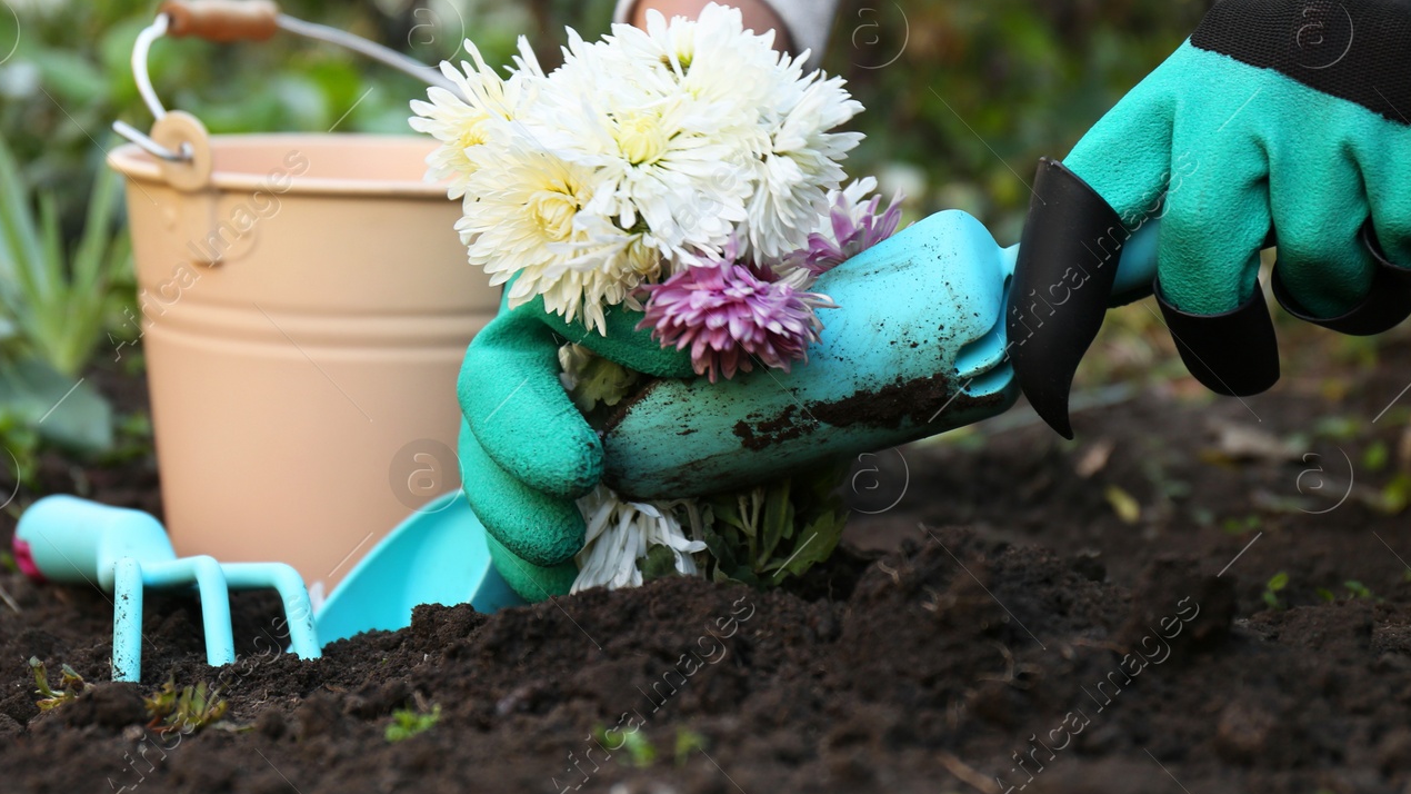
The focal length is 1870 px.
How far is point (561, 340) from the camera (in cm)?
63.0
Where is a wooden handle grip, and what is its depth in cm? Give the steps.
Location: (221, 17)
Opposite edges: (162, 13), (278, 19)
Size in the image = √((278 − 162)² + (19 − 13)²) = 116 px
Real size ≈ 4.9 cm
Distance = focal length × real size / size in the image = 1870 × 4.9 / 116 = 79.0 cm
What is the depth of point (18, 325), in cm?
94.2
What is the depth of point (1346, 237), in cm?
58.4
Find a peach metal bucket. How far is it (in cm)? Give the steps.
Location: (296, 331)
Opposite edges: (200, 1), (338, 577)
Size in the image = √((338 − 200)² + (577 − 1)²) = 592 px
Real size ≈ 22.8 cm
Distance = focal length × real size / size in the image = 1870 × 22.8 / 592 = 72.0 cm
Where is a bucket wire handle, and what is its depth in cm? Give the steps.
Location: (240, 28)
Opposite edges: (130, 60), (443, 73)
Size in the image = √((443 − 130)² + (73 − 60)²) = 313 px
Real size ≈ 13.3 cm
Distance = focal length × real size / size in the image = 1870 × 13.3 / 313 = 79.5 cm
